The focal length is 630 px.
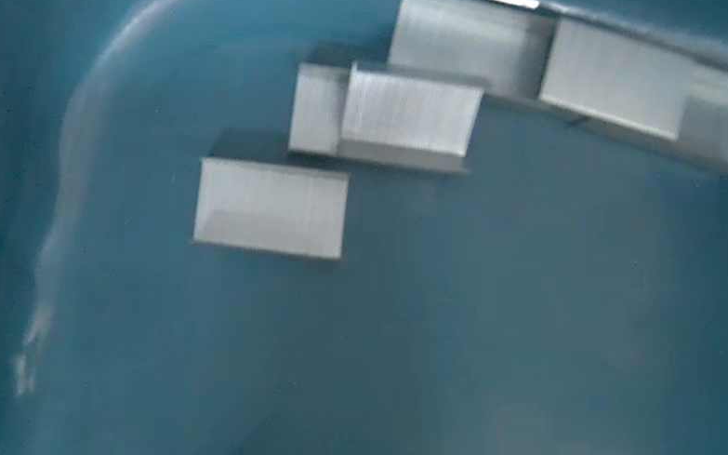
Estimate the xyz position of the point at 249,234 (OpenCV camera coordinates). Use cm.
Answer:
(-1.8, 0.1, 9.7)

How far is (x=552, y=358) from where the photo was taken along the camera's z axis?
107 mm

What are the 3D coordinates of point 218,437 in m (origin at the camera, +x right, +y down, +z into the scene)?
(-0.023, 0.031, 0.097)

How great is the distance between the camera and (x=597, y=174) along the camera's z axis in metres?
0.11

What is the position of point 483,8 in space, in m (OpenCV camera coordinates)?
(0.017, -0.032, 0.102)

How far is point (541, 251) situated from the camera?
107mm

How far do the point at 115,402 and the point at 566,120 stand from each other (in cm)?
8.3

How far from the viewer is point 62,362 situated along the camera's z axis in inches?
3.61

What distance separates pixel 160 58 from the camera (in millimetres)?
95

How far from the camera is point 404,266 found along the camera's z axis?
103mm

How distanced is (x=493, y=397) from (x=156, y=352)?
0.05 m

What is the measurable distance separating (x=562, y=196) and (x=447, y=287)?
0.02 metres

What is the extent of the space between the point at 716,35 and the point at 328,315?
7.0 centimetres

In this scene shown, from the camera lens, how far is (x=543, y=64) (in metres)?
0.10

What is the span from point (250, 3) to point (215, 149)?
23 millimetres

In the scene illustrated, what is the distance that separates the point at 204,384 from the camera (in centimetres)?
9.7

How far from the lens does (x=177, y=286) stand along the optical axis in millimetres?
96

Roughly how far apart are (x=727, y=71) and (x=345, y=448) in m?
0.08
